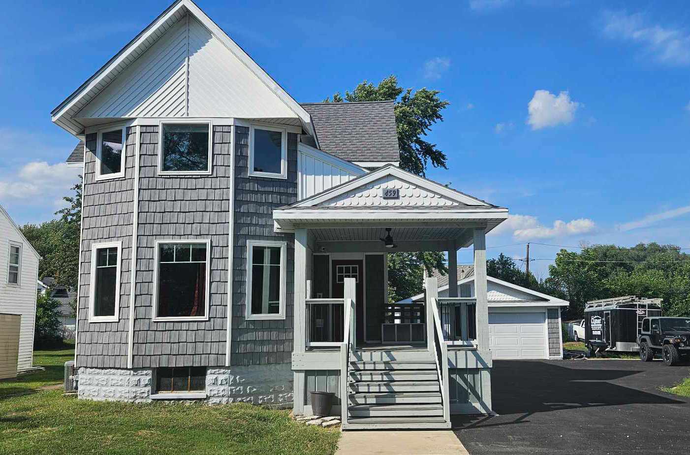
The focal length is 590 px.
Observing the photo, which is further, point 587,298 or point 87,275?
point 587,298

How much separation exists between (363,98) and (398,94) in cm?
190

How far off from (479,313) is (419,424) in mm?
2651

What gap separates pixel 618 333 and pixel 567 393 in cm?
1376

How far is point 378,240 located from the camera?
46.0 ft

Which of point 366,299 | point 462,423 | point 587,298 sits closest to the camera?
point 462,423

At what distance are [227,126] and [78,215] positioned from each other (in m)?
30.7

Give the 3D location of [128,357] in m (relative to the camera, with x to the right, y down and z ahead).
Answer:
(-4.15, 2.48, 11.27)

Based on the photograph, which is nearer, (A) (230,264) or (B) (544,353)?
(A) (230,264)

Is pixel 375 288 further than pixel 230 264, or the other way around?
pixel 375 288

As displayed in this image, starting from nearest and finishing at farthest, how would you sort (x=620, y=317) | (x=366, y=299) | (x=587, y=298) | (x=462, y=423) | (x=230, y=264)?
1. (x=462, y=423)
2. (x=230, y=264)
3. (x=366, y=299)
4. (x=620, y=317)
5. (x=587, y=298)

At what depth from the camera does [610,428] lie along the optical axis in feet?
30.4

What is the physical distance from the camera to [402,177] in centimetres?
1094

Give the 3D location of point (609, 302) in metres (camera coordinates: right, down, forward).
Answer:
(12.52, 3.56, 27.89)

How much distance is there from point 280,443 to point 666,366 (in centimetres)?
1758

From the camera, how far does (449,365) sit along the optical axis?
35.1ft

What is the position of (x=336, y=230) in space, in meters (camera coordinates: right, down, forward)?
(-0.18, 0.06, 12.53)

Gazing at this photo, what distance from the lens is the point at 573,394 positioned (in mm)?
13305

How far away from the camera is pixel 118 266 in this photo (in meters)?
11.6

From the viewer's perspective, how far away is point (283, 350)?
38.8 ft

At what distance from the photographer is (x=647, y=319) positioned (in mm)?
23875

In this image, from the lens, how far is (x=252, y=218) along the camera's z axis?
1186 cm

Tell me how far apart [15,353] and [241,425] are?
446 inches
